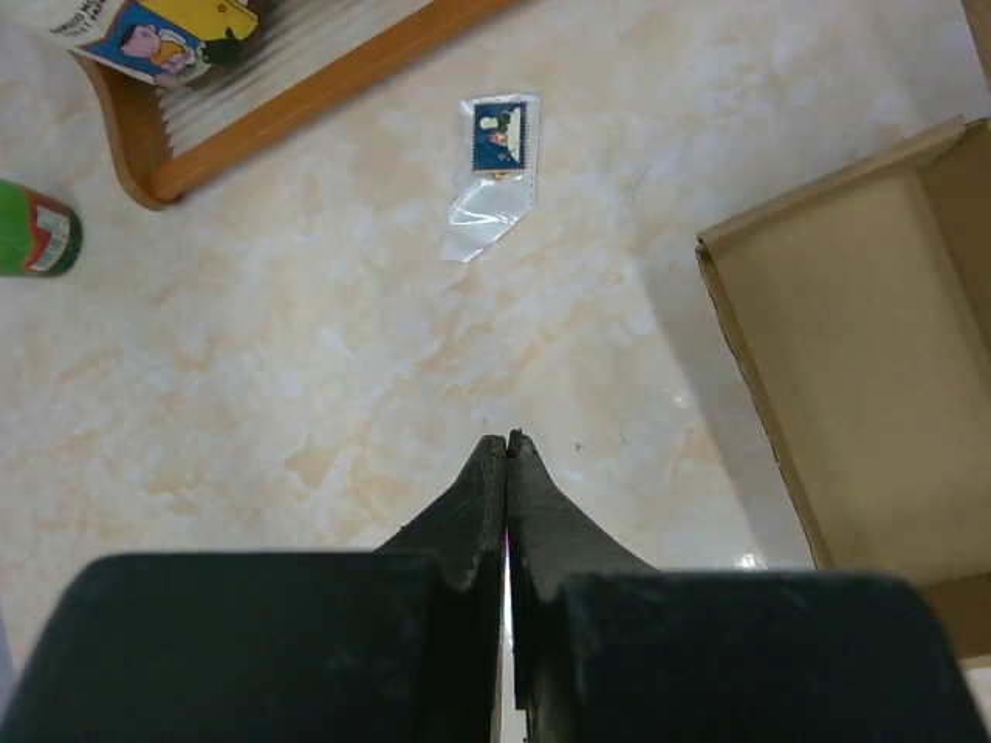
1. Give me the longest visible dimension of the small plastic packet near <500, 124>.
8.6 cm.
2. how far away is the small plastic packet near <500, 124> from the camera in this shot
33.7 cm.
